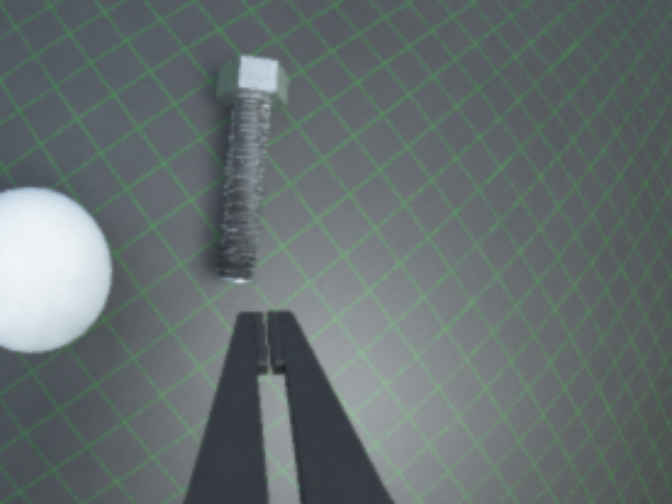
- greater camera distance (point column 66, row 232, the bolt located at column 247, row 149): The bolt located at column 247, row 149.
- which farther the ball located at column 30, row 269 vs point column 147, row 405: Point column 147, row 405.
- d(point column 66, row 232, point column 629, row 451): 31.6 centimetres.
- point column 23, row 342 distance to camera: 13.7 centimetres.
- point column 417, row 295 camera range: 22.8 centimetres.
